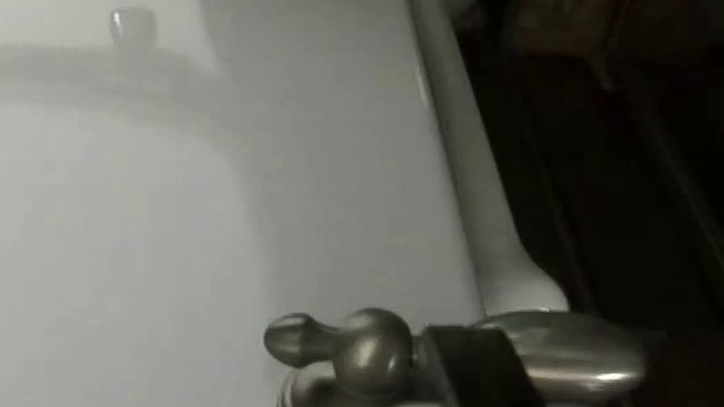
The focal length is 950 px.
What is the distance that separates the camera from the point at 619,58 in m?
0.74

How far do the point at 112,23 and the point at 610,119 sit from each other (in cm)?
40.1

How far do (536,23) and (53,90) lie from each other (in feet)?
1.53

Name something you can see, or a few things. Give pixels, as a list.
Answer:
- metallic flush lever (574,350)

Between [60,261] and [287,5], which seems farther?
[287,5]

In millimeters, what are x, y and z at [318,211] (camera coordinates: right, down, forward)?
(-14, 3, 298)

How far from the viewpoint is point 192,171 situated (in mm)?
307

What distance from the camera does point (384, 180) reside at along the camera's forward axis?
0.31 metres

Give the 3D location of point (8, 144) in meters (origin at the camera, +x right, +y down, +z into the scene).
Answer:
(-0.117, -0.019, 0.310)

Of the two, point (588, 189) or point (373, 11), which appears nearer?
point (373, 11)

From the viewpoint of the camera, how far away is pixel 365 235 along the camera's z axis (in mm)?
291

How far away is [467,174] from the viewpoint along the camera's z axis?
0.47 m

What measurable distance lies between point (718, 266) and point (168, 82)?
350 millimetres

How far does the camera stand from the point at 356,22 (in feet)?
1.31

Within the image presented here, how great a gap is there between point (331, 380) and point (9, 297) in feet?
0.33

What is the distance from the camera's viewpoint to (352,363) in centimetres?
20.5

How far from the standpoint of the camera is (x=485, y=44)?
0.76 m

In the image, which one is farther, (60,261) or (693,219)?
(693,219)
